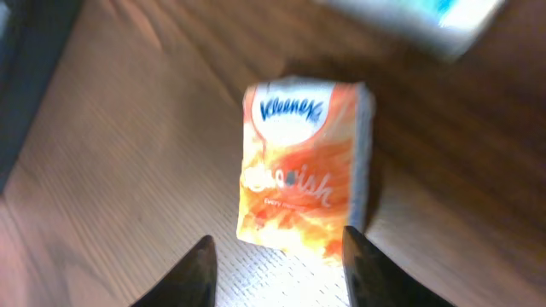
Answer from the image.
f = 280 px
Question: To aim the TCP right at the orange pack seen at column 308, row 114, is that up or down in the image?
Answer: Up

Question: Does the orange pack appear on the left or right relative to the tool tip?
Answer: Right

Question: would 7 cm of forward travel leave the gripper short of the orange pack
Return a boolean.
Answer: False

